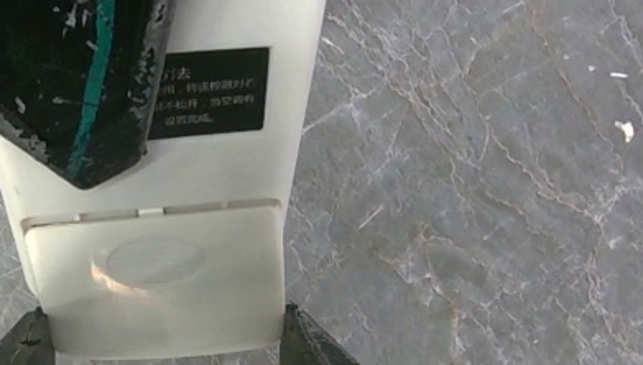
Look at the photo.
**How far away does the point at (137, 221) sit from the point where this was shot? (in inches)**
Approx. 5 inches

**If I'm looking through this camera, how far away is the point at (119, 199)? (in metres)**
Approx. 0.12 metres

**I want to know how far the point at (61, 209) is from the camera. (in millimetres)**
Approx. 119 millimetres

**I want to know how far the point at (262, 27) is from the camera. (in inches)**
Approx. 4 inches

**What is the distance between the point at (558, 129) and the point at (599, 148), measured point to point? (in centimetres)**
Approx. 2 centimetres

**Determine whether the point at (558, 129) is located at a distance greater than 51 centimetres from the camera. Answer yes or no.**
No

